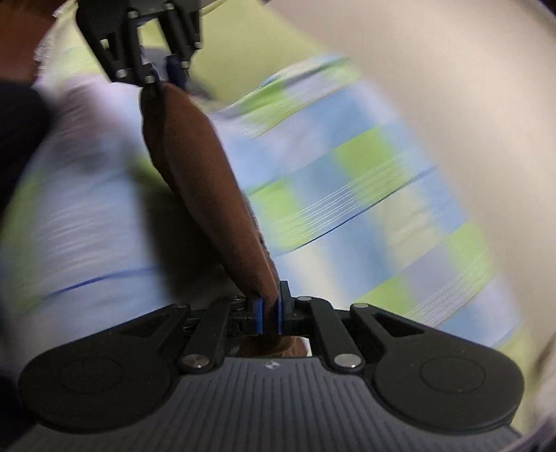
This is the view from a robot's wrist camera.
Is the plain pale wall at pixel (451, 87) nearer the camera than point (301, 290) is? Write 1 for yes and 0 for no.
0
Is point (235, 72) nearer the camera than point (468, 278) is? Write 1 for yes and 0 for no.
0
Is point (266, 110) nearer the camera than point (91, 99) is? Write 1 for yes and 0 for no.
0
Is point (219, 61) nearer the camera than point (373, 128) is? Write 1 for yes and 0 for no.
0
